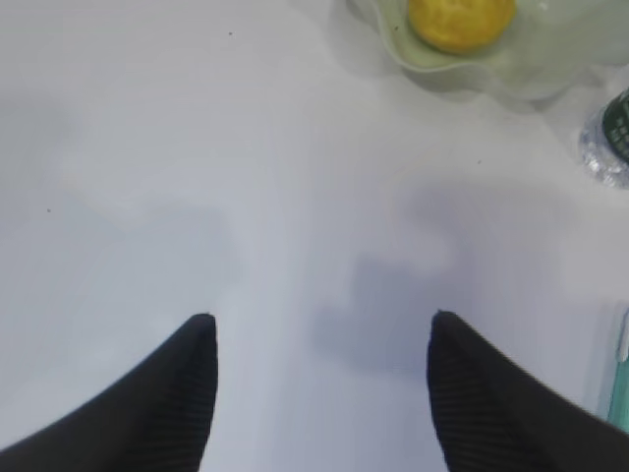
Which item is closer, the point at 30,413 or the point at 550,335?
the point at 30,413

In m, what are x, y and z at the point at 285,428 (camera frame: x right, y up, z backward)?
(-0.015, -0.108, -0.252)

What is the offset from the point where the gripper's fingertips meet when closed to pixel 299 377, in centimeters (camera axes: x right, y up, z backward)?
(-1.1, -5.3, -14.0)

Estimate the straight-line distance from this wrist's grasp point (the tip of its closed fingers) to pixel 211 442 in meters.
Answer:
0.159

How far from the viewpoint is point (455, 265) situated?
291mm

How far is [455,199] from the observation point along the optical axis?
1.003 feet

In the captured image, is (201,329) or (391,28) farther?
(391,28)

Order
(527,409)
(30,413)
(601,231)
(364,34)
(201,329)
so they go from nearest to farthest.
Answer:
(527,409) < (201,329) < (30,413) < (601,231) < (364,34)

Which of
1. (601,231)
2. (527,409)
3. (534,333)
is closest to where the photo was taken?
(527,409)

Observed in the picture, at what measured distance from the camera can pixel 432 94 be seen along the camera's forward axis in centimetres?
33.1

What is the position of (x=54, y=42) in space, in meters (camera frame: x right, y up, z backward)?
(-0.165, 0.113, -0.310)

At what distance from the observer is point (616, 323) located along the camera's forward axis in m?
0.290

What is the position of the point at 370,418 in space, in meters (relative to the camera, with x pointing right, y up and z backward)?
(0.029, -0.105, -0.258)

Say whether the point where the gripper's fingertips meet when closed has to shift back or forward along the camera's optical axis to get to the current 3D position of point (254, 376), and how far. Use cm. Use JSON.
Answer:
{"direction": "forward", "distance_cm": 13.8}

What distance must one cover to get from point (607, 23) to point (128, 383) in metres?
0.361

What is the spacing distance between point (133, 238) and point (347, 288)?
0.125 m

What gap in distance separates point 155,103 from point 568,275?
0.903 ft

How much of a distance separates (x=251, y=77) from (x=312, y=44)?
0.164ft

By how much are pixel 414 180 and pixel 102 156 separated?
19.0 centimetres

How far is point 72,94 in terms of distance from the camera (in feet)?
0.983

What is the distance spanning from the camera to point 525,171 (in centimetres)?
31.8

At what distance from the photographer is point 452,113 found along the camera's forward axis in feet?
1.074

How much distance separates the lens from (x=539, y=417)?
0.075m

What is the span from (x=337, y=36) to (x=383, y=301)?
0.185 metres

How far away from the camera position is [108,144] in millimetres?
292

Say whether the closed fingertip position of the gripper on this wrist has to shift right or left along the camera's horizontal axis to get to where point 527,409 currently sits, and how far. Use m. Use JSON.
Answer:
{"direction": "right", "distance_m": 0.031}

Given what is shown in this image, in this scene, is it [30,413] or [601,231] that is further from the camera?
[601,231]
